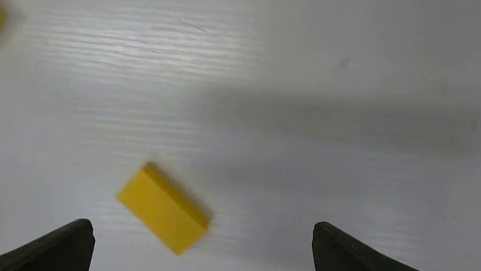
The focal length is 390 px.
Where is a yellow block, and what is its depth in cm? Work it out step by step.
Pixel: (152, 197)
Opposite edges: (132, 177), (195, 239)
Apparent span = sqrt((195 - 132)^2 + (239 - 177)^2) = 88 px
Physical span ≈ 4.9 cm
Distance from the camera = focal length * physical span / apparent span = 390 * 4.9 / 88 = 21.7 cm
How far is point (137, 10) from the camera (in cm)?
18.8
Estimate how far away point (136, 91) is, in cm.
20.2
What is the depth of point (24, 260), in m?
0.100
